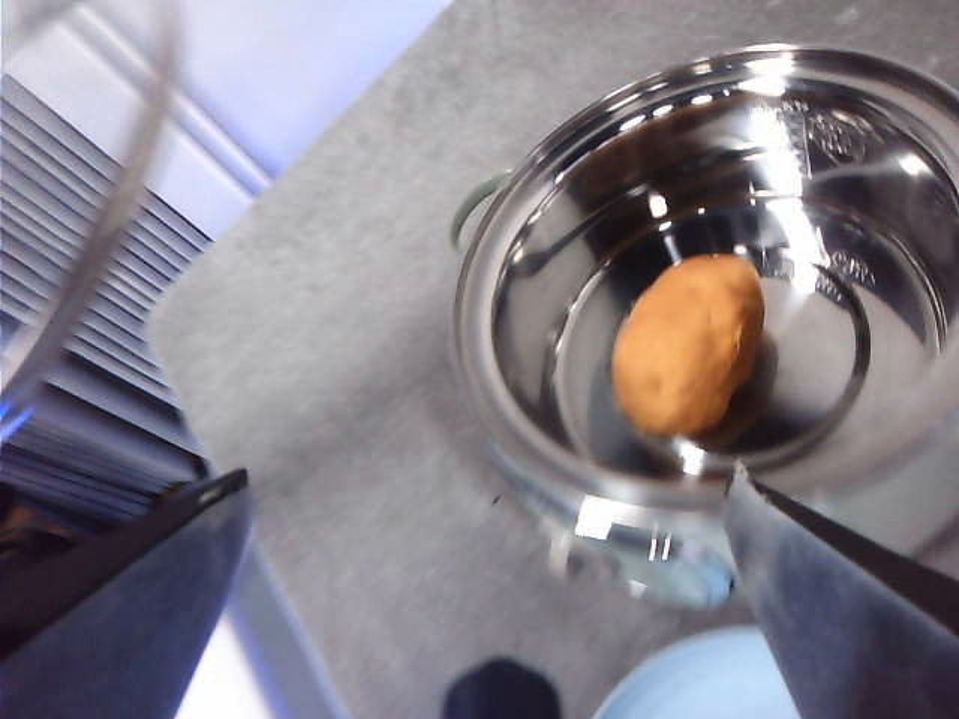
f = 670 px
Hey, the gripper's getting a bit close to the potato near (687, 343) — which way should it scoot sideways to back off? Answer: Left
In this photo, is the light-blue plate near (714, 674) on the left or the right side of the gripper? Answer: Right
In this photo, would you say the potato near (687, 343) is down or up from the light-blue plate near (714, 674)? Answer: Up
